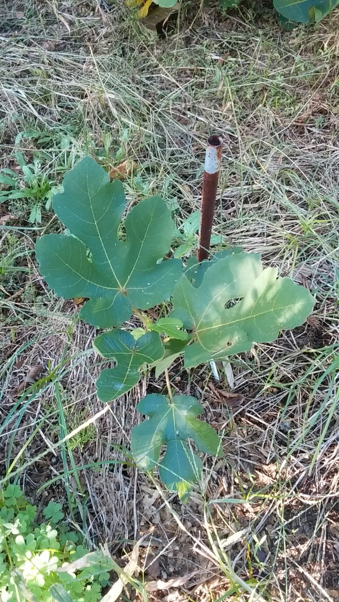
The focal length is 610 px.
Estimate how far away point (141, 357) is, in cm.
91.9
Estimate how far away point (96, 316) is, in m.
0.975
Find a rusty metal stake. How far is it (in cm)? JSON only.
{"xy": [209, 194], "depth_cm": 96.4}
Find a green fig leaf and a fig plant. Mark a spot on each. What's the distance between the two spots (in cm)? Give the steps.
Green fig leaf: at (105, 248), depth ≈ 99.6 cm
Fig plant: at (146, 282), depth ≈ 99.9 cm
Difference in the image plane ≈ 8.7 cm
Depth difference = 99.9 − 99.6 = 0.3 cm
Straight-line distance = √(difference in the image plane² + depth difference²) = √(8.7² + 0.3²) = 8.7 cm
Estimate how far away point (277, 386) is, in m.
1.155
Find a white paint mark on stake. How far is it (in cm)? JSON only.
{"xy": [212, 159], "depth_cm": 89.4}
